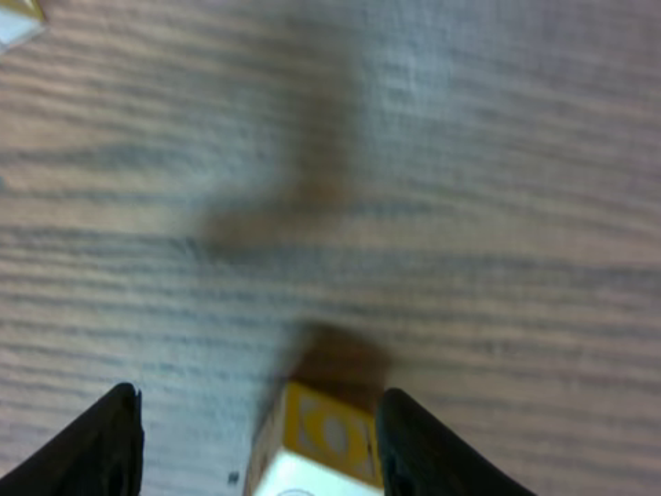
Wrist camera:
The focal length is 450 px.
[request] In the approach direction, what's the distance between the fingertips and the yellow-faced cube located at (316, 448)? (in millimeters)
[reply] 12
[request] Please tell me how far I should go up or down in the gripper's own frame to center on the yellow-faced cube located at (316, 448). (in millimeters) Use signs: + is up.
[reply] -25
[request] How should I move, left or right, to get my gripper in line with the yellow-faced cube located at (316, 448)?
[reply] right
